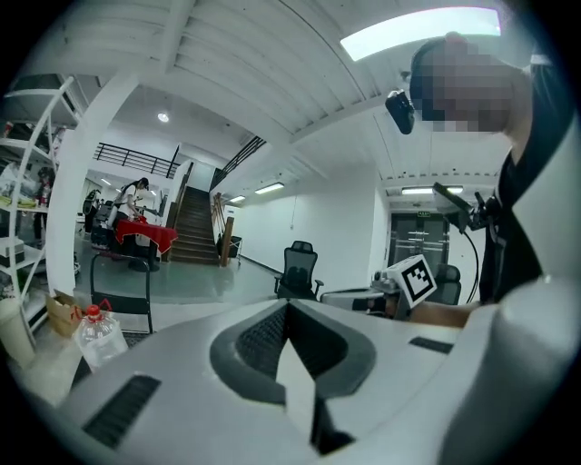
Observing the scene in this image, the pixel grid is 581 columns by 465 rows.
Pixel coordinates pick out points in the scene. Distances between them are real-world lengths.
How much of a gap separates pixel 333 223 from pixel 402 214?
305.3 cm

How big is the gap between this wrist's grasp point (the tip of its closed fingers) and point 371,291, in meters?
0.17

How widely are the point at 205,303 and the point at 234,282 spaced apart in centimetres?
97.6

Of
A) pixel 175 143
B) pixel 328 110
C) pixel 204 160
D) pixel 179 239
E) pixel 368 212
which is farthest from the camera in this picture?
pixel 204 160

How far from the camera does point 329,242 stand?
8.565 feet

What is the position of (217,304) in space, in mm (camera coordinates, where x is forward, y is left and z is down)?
(1447, 860, 870)

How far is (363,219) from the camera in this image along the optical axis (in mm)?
2202

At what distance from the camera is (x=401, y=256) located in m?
3.54

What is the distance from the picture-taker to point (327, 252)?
2.60m

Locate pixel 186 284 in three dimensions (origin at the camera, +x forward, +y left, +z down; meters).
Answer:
(1.693, 1.510, 0.767)

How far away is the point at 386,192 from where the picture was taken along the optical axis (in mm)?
3065

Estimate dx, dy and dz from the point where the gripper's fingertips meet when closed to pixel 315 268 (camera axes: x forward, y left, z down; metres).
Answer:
(2.618, -0.544, 0.670)

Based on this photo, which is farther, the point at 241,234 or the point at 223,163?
the point at 223,163

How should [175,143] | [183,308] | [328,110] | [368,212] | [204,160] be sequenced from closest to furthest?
[183,308] < [328,110] < [368,212] < [175,143] < [204,160]

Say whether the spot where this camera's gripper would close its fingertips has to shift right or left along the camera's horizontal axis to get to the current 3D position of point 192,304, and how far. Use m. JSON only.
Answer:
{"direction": "left", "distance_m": 1.079}

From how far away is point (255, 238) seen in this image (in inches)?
181.91

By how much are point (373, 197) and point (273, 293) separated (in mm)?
2357

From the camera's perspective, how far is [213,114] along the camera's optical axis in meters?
4.18

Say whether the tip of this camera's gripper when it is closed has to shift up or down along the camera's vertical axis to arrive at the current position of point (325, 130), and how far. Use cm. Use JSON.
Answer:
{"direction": "up", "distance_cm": 139.2}

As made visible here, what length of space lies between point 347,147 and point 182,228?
4487 millimetres

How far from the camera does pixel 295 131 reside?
73.12 inches

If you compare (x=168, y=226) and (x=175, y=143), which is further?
(x=175, y=143)

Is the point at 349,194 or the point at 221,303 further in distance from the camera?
the point at 349,194

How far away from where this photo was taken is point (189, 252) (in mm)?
2959

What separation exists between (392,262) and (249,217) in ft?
17.31

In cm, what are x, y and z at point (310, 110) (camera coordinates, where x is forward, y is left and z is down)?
(141.9, -29.2, -159.5)

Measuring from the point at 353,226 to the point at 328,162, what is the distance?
136.7 cm
